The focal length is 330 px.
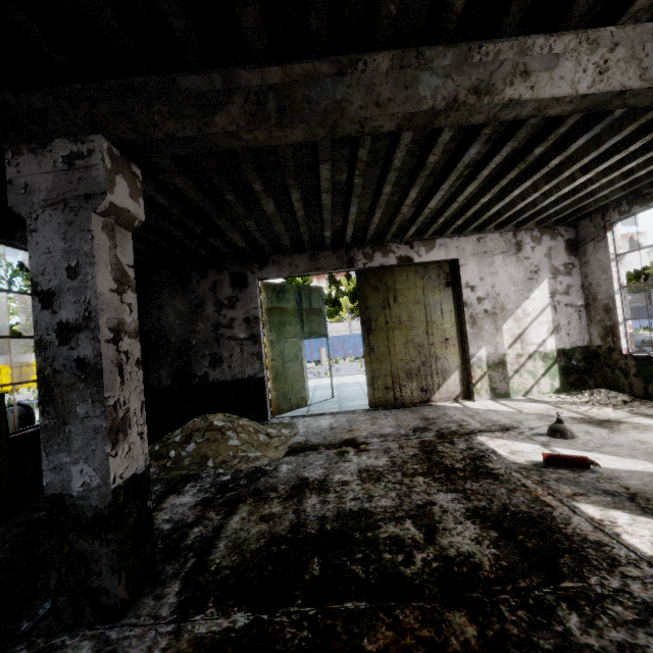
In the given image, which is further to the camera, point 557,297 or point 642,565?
point 557,297

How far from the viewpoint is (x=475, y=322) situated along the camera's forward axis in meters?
8.82

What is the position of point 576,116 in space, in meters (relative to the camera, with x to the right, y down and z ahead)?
(3.11, -2.60, 4.05)

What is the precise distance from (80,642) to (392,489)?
3.31m

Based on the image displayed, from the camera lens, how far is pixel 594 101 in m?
2.92

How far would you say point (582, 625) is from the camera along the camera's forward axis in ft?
7.13

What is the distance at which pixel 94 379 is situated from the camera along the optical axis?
264cm

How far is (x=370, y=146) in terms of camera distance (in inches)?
179

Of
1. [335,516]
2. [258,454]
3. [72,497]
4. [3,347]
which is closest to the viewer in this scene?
[72,497]

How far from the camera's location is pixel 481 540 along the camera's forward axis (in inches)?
123

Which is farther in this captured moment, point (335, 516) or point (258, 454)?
point (258, 454)

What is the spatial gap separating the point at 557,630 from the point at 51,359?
13.7ft

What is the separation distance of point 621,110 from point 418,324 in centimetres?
583

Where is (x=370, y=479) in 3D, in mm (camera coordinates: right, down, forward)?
(637, 2190, 4688)

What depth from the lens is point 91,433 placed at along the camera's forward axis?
2.63 m

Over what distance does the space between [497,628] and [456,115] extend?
400 centimetres

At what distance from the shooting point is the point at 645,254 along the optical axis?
6556 centimetres

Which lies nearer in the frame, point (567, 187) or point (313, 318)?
point (567, 187)

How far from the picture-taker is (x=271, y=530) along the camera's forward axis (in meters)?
3.65

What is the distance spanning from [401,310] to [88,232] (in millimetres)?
7640

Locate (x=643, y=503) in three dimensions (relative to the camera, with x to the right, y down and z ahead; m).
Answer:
(3.36, 1.88, 3.47)

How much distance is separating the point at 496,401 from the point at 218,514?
7.30 m

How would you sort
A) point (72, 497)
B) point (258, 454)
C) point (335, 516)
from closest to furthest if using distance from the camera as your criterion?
point (72, 497), point (335, 516), point (258, 454)
